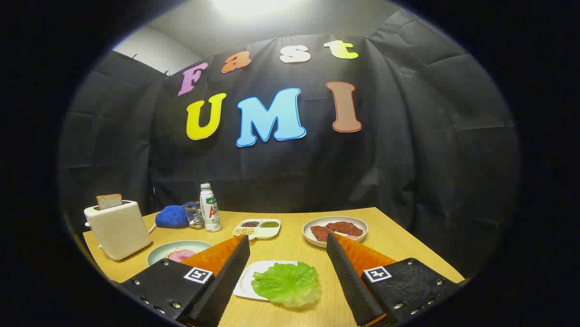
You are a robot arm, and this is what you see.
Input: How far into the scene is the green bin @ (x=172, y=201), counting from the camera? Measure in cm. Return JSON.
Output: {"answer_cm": null}
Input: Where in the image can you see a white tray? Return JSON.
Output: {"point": [245, 283]}
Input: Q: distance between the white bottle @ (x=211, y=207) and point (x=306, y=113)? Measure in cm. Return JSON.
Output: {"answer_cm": 60.2}
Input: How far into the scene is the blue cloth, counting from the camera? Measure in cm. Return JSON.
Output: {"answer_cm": 46.1}
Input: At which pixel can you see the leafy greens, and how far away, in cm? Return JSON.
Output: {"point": [287, 283], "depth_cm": 19.9}
